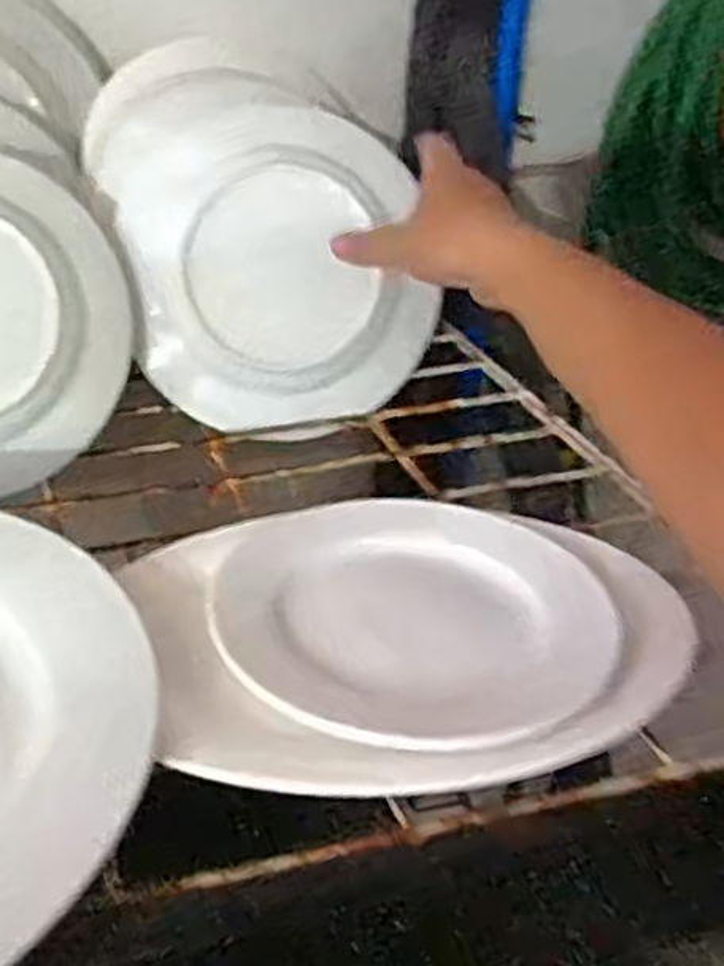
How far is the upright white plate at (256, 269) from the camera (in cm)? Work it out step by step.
Edges: (134, 287), (438, 289)
True size ~ 18.6 cm
Size in pixels = sqrt((438 - 134)**2 + (289 - 287)**2) = 304 px
Focal length ~ 960 px
Distance = focal length * true size / size in pixels = 960 * 18.6 / 304 = 58.7 cm
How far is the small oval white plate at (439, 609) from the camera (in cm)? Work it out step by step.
Edges: (208, 596), (620, 656)
True size ~ 16.7 cm
Size in pixels = sqrt((620 - 208)**2 + (656 - 596)**2) = 416 px
Distance = focal length * true size / size in pixels = 960 * 16.7 / 416 = 38.5 cm
